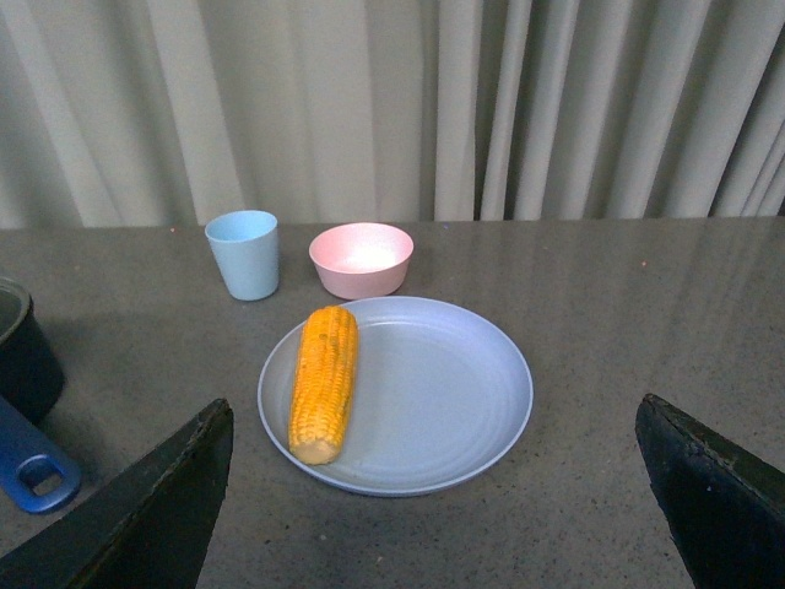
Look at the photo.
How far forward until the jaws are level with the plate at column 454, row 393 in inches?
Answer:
9.8 inches or so.
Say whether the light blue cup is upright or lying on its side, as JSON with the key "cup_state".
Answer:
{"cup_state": "upright"}
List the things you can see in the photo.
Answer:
There is a blue cup, a pink bowl, a plate, an ear of corn, a dark pot with a blue handle, a curtain and two black gripper fingers on a dark table.
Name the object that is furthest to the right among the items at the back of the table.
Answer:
It is a pink bowl.
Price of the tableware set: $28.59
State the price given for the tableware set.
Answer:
The tableware set is priced at $28.59.
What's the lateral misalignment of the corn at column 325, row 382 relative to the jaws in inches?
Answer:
About 2.4 inches left.
